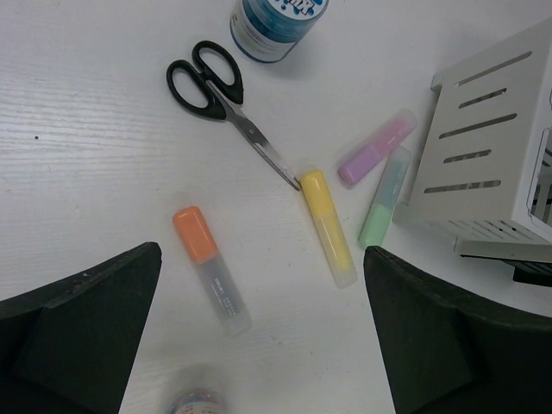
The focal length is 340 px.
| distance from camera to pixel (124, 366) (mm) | 115 |
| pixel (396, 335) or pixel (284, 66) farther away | pixel (284, 66) |
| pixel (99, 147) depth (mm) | 265 |
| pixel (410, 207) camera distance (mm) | 351 |
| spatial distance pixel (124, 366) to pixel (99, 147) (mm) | 202 |
